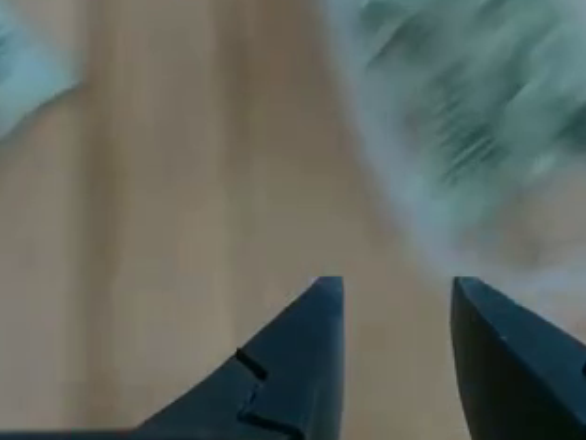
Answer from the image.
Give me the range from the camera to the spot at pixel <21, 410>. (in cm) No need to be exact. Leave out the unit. 16
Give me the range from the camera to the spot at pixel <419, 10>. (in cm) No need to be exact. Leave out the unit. 14
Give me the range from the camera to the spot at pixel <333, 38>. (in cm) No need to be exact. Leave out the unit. 19
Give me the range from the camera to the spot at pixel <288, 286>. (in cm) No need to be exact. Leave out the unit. 17
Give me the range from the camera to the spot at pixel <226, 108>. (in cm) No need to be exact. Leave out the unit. 18
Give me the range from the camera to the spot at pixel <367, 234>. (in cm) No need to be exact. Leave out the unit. 17
